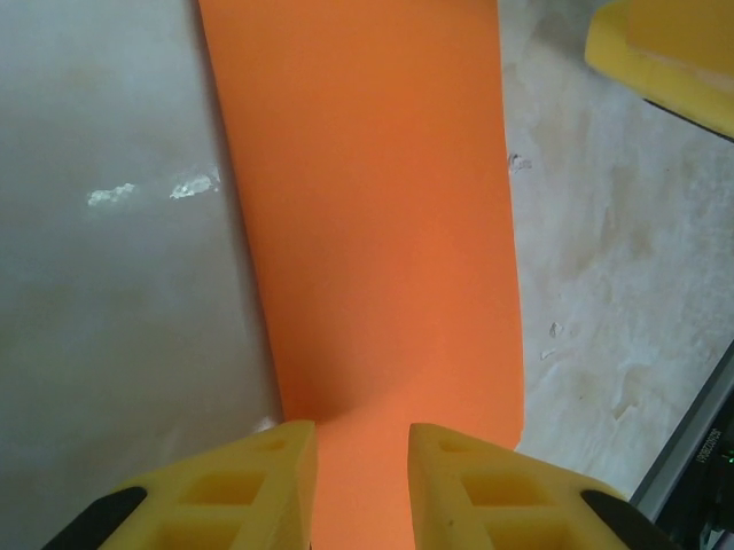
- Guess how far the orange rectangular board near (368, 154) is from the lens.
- ~10.1 centimetres
